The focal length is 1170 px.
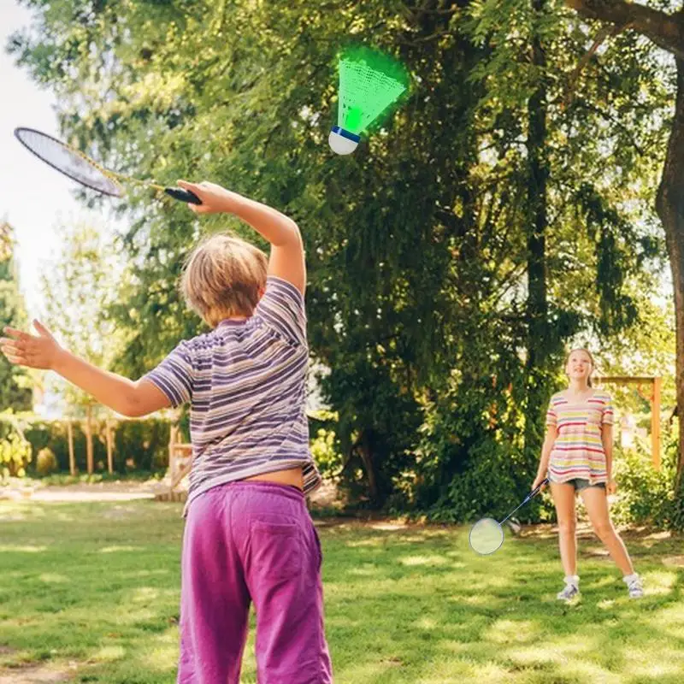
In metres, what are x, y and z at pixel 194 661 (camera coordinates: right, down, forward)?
(-0.40, 0.86, 3.16)

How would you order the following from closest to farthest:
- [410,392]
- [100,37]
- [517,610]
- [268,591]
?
[268,591] → [517,610] → [410,392] → [100,37]

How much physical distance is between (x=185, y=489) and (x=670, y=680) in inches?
588

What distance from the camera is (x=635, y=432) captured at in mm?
17906

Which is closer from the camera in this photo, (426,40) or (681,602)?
(681,602)

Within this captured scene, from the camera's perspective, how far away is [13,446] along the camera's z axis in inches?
909

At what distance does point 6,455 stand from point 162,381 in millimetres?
21041

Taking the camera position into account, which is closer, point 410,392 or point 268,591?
point 268,591

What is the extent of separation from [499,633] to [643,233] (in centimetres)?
821

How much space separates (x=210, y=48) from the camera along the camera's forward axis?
45.3 feet

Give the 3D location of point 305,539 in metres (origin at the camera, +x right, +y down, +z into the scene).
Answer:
(-0.10, 0.52, 3.11)

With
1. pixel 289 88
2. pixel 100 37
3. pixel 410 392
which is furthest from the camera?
pixel 100 37

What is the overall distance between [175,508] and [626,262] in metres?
7.85

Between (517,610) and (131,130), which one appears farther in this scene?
(131,130)

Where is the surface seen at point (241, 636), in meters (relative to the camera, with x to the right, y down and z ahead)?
(-0.27, 0.80, 3.20)

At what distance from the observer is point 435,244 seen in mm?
14062

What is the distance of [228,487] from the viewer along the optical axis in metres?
3.09

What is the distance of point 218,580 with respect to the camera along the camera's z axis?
10.2 ft

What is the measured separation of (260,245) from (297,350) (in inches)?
407

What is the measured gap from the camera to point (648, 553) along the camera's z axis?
1095 centimetres

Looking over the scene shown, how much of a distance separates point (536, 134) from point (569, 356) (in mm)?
6472

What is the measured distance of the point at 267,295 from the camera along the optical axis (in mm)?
3264

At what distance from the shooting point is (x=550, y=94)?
46.7 ft
